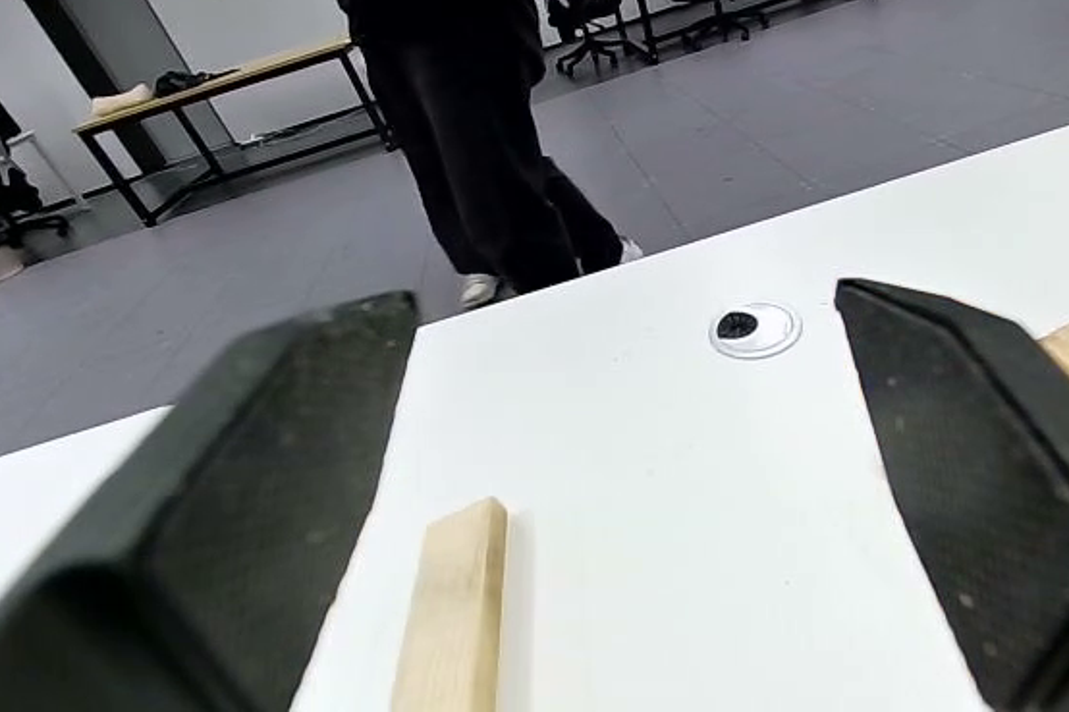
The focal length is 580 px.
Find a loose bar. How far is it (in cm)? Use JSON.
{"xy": [452, 606], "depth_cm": 26.9}
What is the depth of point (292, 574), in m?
0.06
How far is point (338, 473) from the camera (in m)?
0.07
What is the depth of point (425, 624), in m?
0.27
